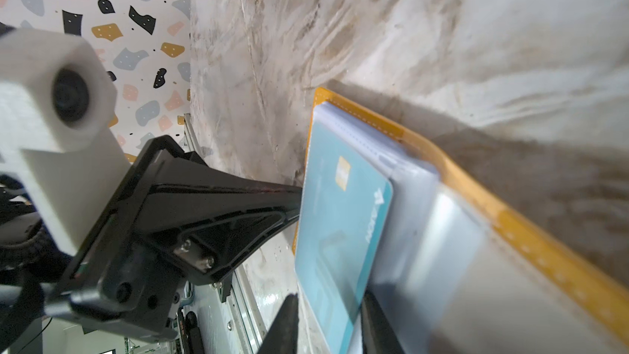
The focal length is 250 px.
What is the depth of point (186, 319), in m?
0.600
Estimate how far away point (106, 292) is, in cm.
10.1
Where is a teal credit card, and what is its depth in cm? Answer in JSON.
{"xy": [348, 191], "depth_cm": 9.5}
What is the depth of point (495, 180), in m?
0.070
